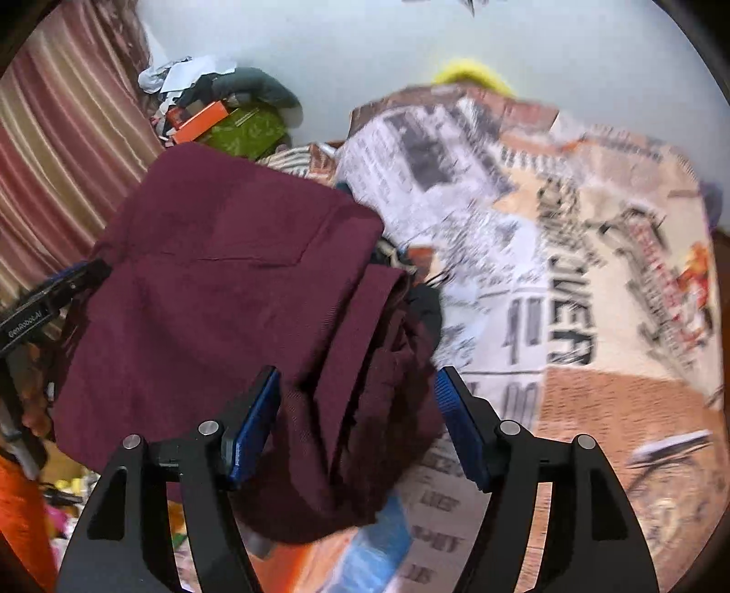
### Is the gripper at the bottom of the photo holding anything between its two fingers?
No, its fingers are open and there is nothing gripped between them.

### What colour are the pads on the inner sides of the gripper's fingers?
Blue

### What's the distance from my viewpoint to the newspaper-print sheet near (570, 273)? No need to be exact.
0.18 m.

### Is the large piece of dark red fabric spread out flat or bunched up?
It is bunched up and loosely folded over, not spread out flat.

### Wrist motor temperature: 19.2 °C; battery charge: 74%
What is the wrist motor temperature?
The wrist motor temperature is 19.2 °C.

